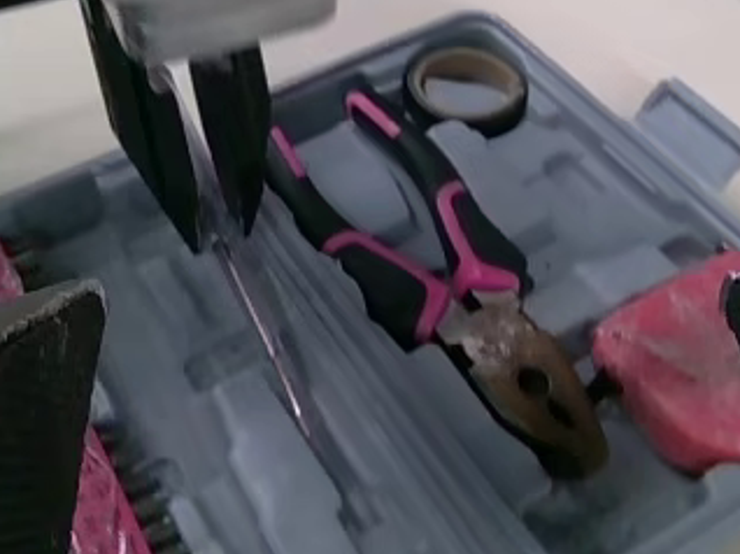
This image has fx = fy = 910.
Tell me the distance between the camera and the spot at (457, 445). 0.241 m
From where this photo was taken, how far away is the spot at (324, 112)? 0.325 m
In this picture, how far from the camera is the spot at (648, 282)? 0.278 m
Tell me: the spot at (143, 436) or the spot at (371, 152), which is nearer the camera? the spot at (143, 436)
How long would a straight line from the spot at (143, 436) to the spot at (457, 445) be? 0.085 m
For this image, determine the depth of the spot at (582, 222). 0.297 m
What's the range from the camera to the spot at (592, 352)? 0.263 m
